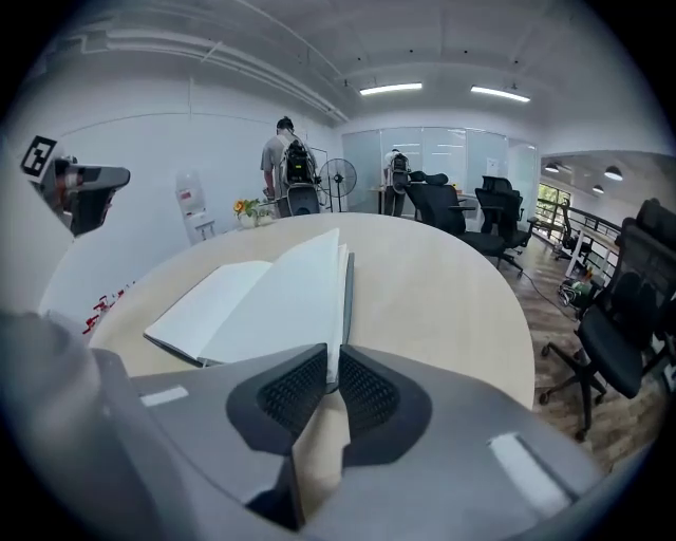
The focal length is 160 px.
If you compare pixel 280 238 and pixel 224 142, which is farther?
pixel 224 142

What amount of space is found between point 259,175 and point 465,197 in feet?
12.247

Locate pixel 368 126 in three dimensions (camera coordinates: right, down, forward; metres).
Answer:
(0.809, -3.685, 3.300)

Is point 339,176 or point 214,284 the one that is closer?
point 214,284

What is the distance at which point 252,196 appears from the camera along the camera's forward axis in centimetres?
212.5

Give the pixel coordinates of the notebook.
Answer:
[264,300]

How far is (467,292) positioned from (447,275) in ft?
0.158

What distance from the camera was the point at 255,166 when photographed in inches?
79.93

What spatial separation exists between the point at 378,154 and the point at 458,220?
341.0 cm

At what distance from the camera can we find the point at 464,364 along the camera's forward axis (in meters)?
0.109

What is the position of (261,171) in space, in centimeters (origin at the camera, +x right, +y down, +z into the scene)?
(-119.0, -151.2, 214.8)

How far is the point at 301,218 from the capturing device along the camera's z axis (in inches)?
29.01

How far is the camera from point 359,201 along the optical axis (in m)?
4.384

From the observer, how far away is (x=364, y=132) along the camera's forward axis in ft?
11.205

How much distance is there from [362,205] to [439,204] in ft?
10.788

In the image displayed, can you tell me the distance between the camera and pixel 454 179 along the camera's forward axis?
3.107 metres

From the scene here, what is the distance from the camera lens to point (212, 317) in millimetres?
177

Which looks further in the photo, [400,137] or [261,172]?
[400,137]
